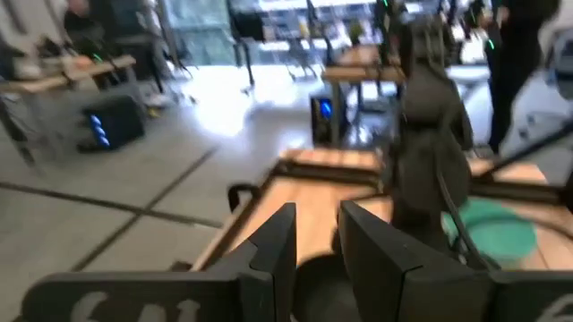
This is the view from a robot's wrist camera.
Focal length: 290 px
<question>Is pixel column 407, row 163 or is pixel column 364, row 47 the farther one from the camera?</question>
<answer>pixel column 364, row 47</answer>
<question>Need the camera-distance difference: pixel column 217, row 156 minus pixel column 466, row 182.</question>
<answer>2.87 metres</answer>
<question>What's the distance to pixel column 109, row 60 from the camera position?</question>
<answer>3.72 metres</answer>
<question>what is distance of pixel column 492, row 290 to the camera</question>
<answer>0.04 metres</answer>
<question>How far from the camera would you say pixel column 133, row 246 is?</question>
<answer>2.02 metres</answer>
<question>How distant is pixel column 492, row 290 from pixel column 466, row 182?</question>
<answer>0.27 metres</answer>
